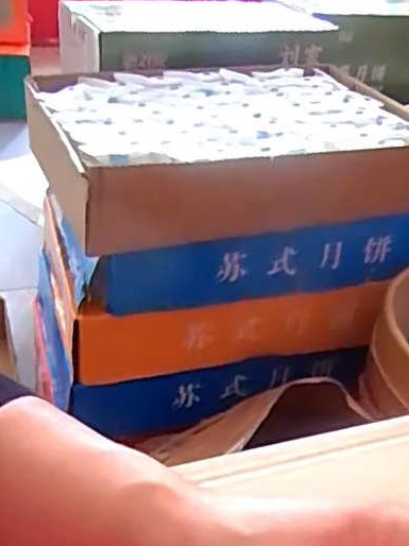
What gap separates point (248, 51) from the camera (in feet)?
3.366

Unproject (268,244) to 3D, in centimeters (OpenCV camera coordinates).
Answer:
(7.1, -3.1, 73.1)

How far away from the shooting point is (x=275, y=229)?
28.26 inches

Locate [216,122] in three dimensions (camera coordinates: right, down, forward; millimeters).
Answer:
(14, -181, 790)

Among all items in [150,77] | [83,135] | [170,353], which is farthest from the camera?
[150,77]

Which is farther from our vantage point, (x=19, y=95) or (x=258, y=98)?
(x=19, y=95)

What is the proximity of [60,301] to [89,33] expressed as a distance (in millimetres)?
376

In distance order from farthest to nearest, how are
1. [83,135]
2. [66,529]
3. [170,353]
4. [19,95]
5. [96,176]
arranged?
1. [19,95]
2. [170,353]
3. [83,135]
4. [96,176]
5. [66,529]

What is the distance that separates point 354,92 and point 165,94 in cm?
26.5

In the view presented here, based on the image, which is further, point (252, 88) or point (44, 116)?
point (252, 88)

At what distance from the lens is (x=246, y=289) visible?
2.545ft

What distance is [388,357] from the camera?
66.8cm

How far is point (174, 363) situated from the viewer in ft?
2.573

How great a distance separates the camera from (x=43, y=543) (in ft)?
0.886

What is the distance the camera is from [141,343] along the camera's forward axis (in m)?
0.757

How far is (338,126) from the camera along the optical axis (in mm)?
800

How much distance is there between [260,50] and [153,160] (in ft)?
1.553

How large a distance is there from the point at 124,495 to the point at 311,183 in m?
0.515

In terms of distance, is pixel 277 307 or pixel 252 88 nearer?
pixel 277 307

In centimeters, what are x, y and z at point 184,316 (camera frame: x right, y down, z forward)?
(-2.2, 4.8, 74.8)

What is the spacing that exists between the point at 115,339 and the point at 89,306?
0.056m

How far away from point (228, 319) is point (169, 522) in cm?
53.7

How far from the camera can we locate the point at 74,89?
0.796 metres
